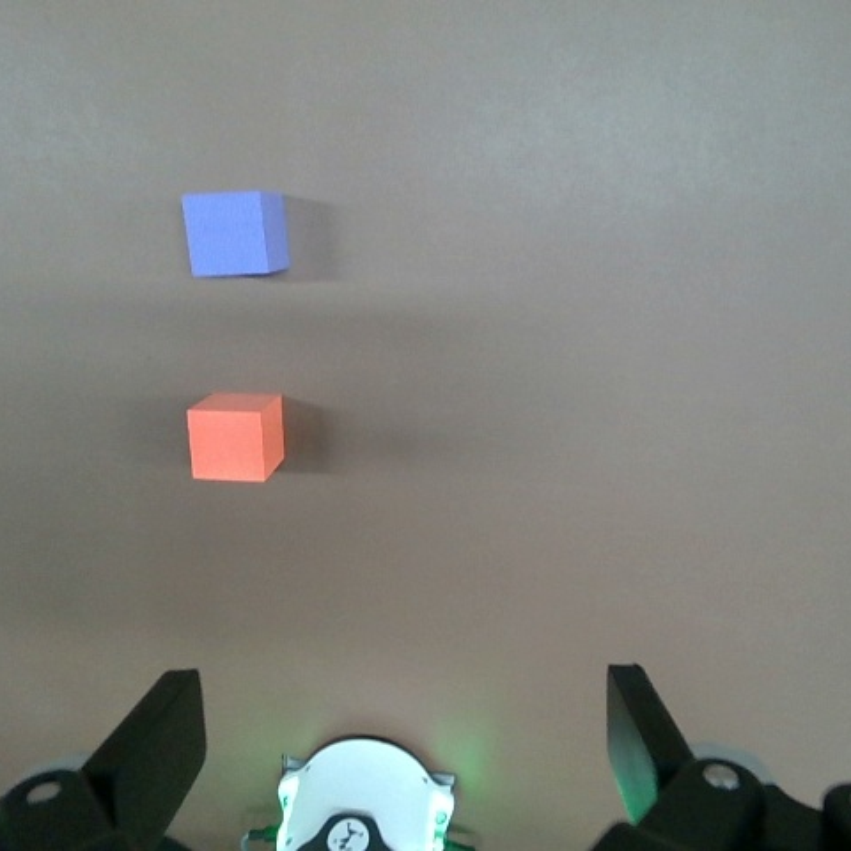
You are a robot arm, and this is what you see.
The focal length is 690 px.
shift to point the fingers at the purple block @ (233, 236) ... 15.1 cm left, then 16.2 cm up
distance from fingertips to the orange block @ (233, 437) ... 44.1 cm
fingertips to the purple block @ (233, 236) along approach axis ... 37.6 cm
